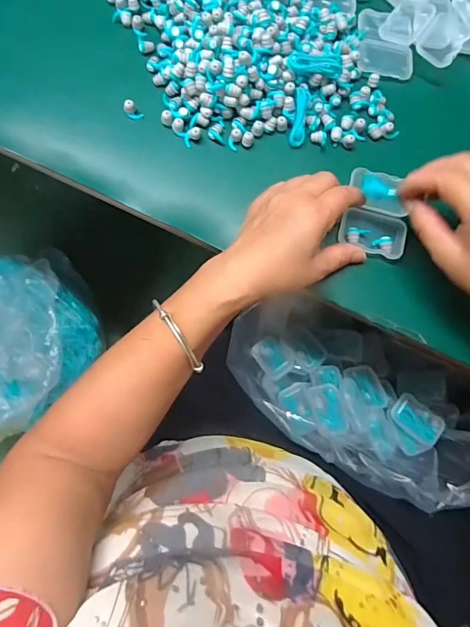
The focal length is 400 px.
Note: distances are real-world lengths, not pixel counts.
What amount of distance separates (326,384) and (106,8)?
19.13 inches

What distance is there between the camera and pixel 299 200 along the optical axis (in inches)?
11.52

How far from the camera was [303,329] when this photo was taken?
514mm

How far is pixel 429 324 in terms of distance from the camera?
0.348m

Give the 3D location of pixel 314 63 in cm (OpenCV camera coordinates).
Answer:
(7.3, -22.8, 32.7)

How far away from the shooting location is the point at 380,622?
27.1 centimetres

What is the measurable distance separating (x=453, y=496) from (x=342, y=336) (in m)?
0.189

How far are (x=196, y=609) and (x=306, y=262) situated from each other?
21.5 centimetres

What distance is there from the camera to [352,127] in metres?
0.355

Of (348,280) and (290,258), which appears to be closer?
(290,258)

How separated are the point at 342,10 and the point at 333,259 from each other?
0.269 m

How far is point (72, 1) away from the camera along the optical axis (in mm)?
366

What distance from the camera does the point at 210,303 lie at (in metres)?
0.296

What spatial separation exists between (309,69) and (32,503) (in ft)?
1.275

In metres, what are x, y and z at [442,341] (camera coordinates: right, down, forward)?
(0.170, 0.018, 0.342)

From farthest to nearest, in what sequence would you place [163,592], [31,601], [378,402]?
1. [378,402]
2. [163,592]
3. [31,601]

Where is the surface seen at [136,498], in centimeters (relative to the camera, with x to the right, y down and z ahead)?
(-8.6, 15.3, 37.6)

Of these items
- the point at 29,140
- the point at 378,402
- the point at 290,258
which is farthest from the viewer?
the point at 378,402

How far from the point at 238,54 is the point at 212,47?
0.027 meters

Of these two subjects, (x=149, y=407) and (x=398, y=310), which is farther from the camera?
(x=398, y=310)

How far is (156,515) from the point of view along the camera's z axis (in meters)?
0.307

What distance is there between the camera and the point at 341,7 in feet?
1.172

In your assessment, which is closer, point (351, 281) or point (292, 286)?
point (292, 286)
